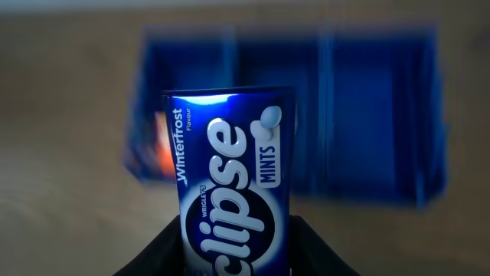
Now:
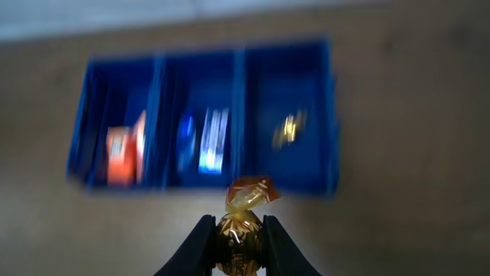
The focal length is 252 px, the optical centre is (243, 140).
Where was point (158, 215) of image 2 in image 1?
hidden
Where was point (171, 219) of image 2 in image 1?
hidden
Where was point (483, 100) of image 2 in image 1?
out of view
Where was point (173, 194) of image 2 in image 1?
hidden
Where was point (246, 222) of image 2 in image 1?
moved
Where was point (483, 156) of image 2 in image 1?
out of view
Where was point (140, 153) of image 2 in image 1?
hidden
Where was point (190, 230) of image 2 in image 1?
hidden
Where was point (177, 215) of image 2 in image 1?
hidden
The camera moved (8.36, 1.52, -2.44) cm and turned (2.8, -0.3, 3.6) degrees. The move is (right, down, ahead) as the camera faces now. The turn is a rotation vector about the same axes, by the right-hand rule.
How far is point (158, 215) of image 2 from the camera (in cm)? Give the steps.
In image 1: hidden, so can't triangulate
Depth by eye ≈ 33.2 cm
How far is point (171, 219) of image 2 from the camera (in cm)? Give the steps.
In image 1: hidden, so can't triangulate
Depth by eye ≈ 32.7 cm
